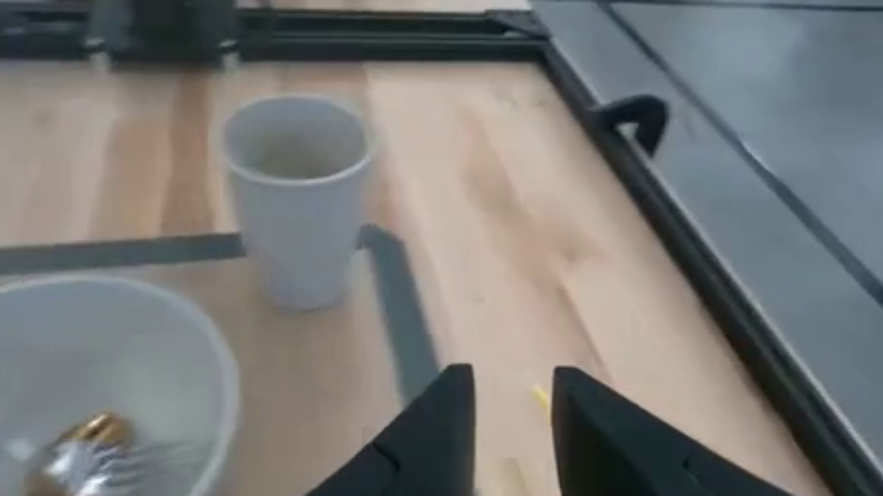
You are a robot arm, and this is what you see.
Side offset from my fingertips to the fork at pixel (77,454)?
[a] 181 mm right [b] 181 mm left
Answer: [b] 181 mm left
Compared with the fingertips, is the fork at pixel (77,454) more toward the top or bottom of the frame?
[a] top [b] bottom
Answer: [b] bottom
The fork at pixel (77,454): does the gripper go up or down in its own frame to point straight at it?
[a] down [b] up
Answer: [a] down
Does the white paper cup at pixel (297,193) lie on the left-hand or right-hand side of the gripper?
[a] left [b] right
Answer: [a] left
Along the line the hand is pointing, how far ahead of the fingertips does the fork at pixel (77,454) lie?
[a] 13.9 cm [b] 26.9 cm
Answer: [a] 13.9 cm
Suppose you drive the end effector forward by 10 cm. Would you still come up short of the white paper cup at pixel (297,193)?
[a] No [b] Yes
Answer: [b] Yes
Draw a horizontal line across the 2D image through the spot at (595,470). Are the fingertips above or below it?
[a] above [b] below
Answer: [a] above
